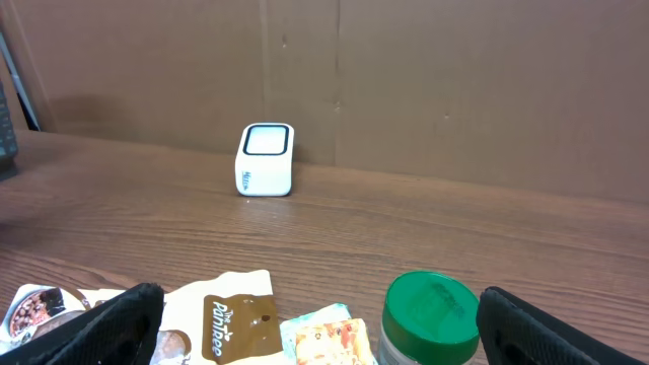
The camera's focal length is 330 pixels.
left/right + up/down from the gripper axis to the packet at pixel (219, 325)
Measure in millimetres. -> Left by 88mm, down by 156mm
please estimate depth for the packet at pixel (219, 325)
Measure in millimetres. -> 278mm
